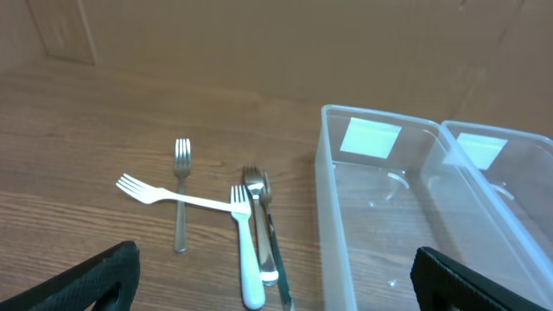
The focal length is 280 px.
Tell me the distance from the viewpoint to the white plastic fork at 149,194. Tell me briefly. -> Somewhere near 36.2 cm.
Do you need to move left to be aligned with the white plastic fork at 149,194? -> yes
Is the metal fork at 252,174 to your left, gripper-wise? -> yes
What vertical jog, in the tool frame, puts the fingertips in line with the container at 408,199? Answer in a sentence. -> It's 17.8 cm down in the gripper's frame.
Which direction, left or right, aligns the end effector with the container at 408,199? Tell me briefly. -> Right for the container at 408,199.
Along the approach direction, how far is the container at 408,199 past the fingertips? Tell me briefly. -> About 29.0 cm, forward only.
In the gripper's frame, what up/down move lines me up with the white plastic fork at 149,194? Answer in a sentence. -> It's 13.1 cm down.
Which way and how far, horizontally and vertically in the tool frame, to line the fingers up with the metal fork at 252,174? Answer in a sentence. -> You'd move 3.6 cm left and 13.4 cm down.
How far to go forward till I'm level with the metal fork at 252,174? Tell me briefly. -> About 29.1 cm.
